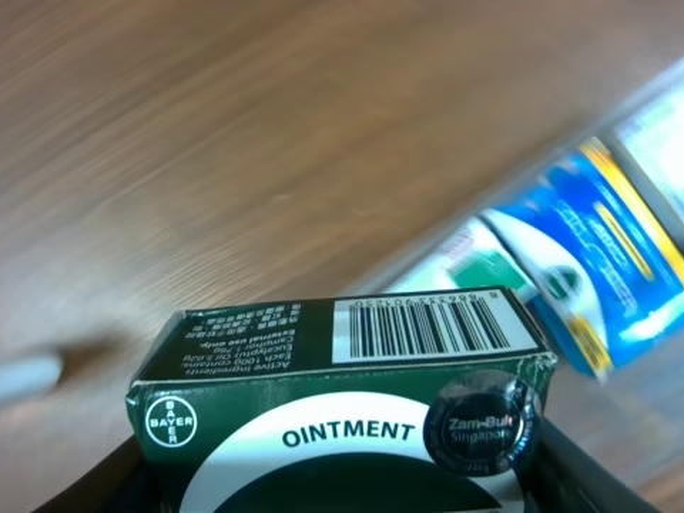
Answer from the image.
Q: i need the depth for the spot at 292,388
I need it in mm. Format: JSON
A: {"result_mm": 64}
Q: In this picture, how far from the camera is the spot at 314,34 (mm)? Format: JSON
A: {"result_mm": 311}
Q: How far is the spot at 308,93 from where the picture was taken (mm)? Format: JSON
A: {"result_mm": 309}
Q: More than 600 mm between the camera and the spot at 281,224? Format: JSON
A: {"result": false}
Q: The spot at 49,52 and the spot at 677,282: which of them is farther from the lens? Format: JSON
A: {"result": "spot at 49,52"}
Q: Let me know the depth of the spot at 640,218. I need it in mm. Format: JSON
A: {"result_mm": 251}
